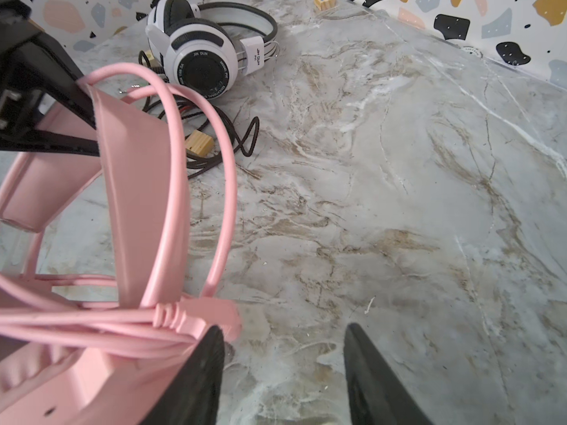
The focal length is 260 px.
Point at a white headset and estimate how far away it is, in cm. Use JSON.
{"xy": [192, 46], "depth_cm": 32.6}
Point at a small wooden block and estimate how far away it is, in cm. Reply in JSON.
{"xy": [200, 143], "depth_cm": 34.8}
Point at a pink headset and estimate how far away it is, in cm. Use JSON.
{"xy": [103, 355], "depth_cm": 9.8}
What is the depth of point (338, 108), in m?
0.380
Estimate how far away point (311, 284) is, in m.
0.269
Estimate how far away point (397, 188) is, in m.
0.313
